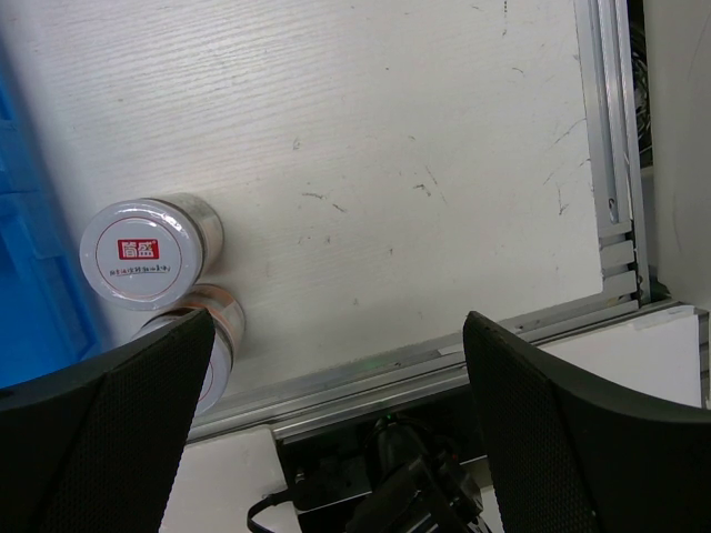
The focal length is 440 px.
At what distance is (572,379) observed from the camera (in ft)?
0.287

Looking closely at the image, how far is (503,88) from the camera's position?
0.336 metres

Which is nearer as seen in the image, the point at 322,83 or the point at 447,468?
the point at 447,468

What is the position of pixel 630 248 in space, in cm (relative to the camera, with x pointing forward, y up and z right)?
(40.5, 2.3, 25.8)

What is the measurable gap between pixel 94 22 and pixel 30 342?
233 millimetres

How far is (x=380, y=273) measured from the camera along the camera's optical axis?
353 millimetres

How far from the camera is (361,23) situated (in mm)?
311

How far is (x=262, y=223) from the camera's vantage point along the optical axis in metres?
0.331

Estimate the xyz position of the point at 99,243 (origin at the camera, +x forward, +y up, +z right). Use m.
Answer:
(0.228, 0.016, -0.136)

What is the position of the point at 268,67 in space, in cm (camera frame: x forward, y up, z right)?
(30.8, 14.7, -6.2)

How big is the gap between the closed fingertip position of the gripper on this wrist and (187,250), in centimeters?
12.5

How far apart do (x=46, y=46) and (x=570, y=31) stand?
0.377m

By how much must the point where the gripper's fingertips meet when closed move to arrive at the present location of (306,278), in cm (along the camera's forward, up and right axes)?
(19.6, 1.3, -3.3)

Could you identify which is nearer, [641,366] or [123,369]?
[123,369]

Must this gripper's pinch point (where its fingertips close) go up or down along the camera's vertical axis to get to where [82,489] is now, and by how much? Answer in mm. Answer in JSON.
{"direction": "down", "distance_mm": 23}

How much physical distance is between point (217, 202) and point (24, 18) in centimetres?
16.6

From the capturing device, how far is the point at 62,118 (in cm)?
29.7

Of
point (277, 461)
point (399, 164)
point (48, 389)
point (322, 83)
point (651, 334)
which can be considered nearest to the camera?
point (48, 389)

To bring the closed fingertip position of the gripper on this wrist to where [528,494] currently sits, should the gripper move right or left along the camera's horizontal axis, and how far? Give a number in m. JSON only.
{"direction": "right", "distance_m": 0.043}

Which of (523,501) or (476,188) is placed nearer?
(523,501)

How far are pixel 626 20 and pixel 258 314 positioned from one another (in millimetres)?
394

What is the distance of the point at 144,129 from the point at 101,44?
0.059m

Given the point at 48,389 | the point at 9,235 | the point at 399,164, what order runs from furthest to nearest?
the point at 399,164 > the point at 9,235 > the point at 48,389

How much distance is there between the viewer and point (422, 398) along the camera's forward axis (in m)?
0.380

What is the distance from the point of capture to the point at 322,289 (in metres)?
0.349

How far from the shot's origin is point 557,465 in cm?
7.9

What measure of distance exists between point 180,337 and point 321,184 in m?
0.226
